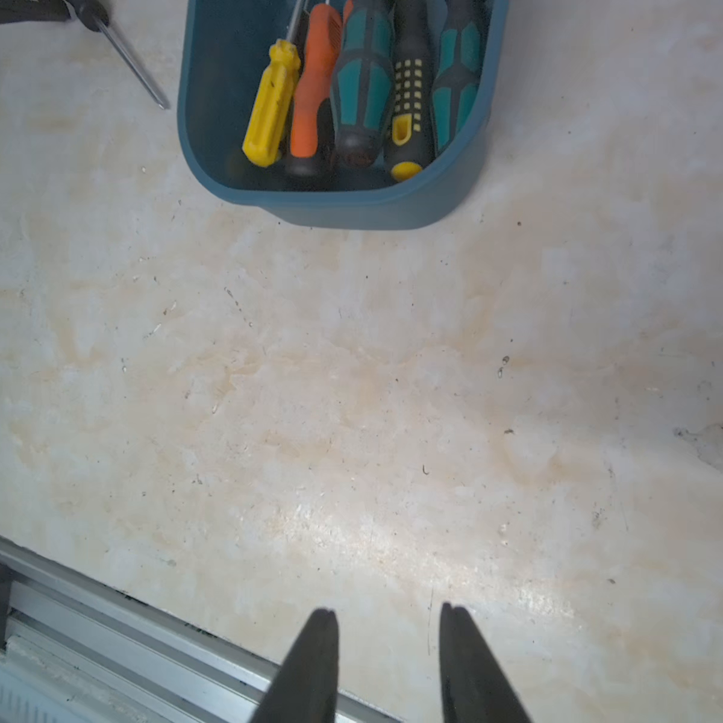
Do I correct left or right to get aligned with the black-and-teal screwdriver handle at (460, 51)?
Right.
Give the along-axis distance from the fingertip plane to the black-and-teal screwdriver handle at (460, 51). A rough figure will do.
19 cm.
